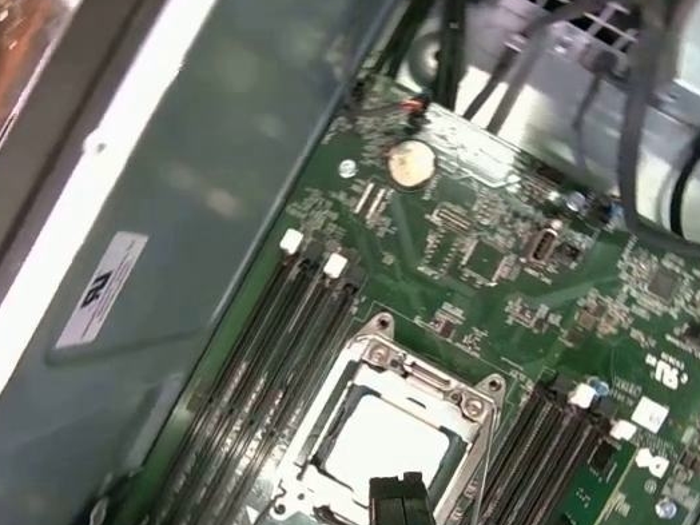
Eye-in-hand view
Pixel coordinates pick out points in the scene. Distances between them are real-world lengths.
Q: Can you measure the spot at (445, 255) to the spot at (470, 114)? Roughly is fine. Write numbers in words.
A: three inches
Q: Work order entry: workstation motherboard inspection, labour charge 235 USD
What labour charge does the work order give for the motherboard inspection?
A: The work order gives a labour charge of 235 USD.
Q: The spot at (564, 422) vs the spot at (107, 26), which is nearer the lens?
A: the spot at (107, 26)
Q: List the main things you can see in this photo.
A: Green circuit board, processor socket, memory slots, coin battery, cables, metal case
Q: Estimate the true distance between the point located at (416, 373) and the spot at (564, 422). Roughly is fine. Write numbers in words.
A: three inches
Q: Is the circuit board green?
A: Yes, the circuit board is green.
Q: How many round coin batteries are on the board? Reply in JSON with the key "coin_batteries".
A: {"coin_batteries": 1}
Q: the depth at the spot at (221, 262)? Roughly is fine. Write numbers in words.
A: eight inches
